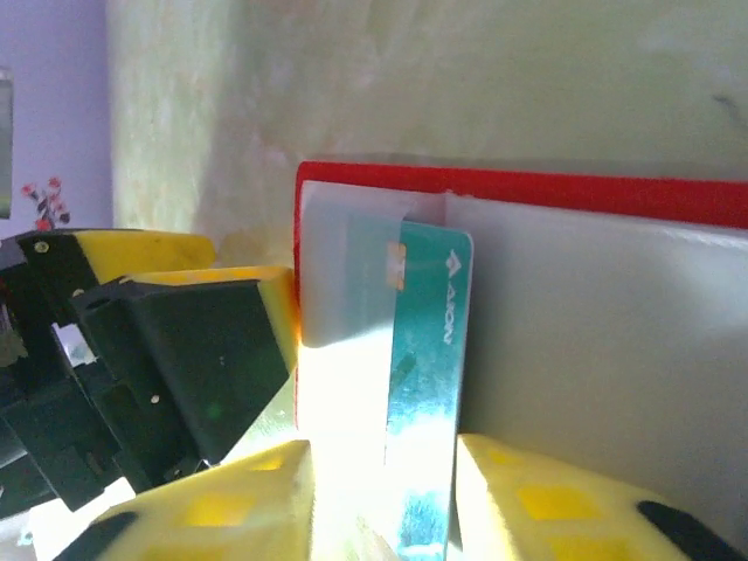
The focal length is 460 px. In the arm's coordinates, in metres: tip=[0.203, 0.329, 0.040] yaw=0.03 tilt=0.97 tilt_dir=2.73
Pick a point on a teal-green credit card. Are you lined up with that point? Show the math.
Teal-green credit card: pixel (427, 352)
Going straight down, the gripper lands at: (445, 437)
Error right in the picture ≈ -0.003 m
Error up in the picture ≈ 0.019 m
Picture right, in the arm's axes = (cos(yaw), sin(yaw)) = (cos(0.03), sin(0.03)) = (1.000, 0.030)
Picture up, in the arm's axes = (-sin(yaw), cos(yaw)) = (-0.030, 1.000)
Move = error right × picture right + error up × picture up = -0.003 × (1.000, 0.030) + 0.019 × (-0.030, 1.000) = (-0.004, 0.019) m
Target = tip + move = (0.203, 0.329) + (-0.004, 0.019) = (0.199, 0.348) m
Length of the move = √((-0.004)² + 0.019²) = 0.019 m
Lined up (within 0.02 m)? 0.019 < 0.02, so yes
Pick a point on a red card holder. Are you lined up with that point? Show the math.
Red card holder: pixel (526, 188)
Going straight down, the gripper lands at: (445, 437)
Error right in the picture ≈ 0.016 m
Error up in the picture ≈ 0.055 m
Picture right, in the arm's axes = (cos(yaw), sin(yaw)) = (cos(0.03), sin(0.03)) = (1.000, 0.030)
Picture up, in the arm's axes = (-sin(yaw), cos(yaw)) = (-0.030, 1.000)
Move = error right × picture right + error up × picture up = 0.016 × (1.000, 0.030) + 0.055 × (-0.030, 1.000) = (0.014, 0.055) m
Target = tip + move = (0.203, 0.329) + (0.014, 0.055) = (0.217, 0.384) m
Length of the move = √(0.014² + 0.055²) = 0.057 m
Lined up (within 0.02 m)? 0.057 ≥ 0.02, so no
